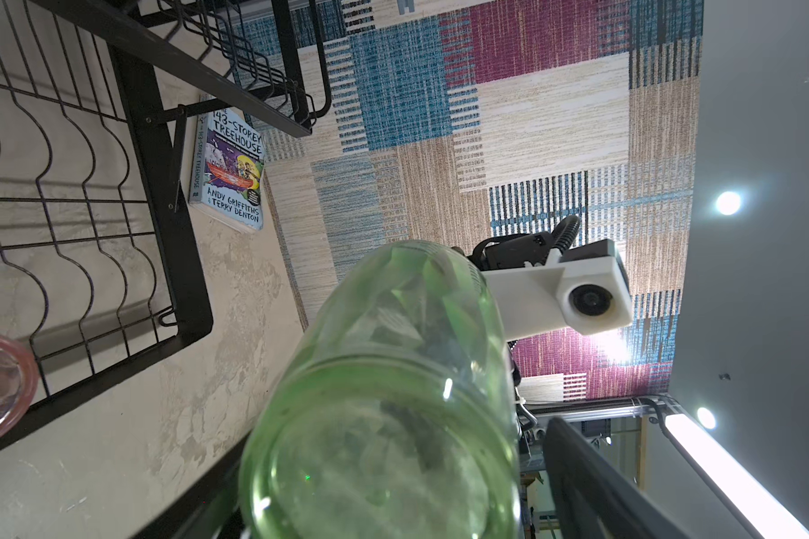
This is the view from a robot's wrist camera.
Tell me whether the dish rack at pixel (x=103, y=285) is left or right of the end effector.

left

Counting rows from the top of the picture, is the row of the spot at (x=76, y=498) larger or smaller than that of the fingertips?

larger

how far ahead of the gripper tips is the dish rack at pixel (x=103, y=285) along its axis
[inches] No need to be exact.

9 in

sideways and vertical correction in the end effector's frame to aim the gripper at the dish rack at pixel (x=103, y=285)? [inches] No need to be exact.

left by 13 in / down by 3 in

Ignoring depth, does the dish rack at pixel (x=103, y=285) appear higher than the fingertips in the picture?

yes

